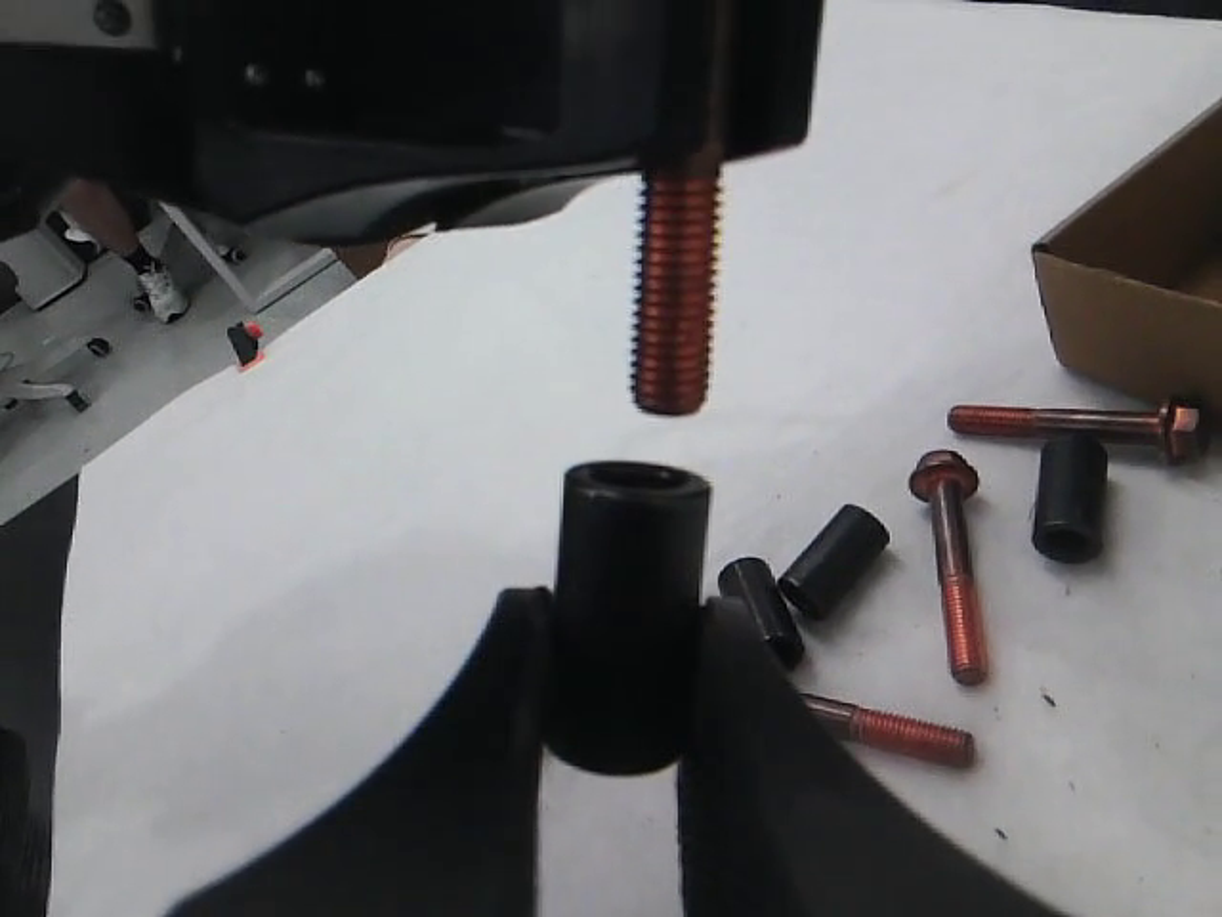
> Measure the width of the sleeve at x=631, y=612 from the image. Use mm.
17 mm
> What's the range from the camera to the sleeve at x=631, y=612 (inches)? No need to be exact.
4 in
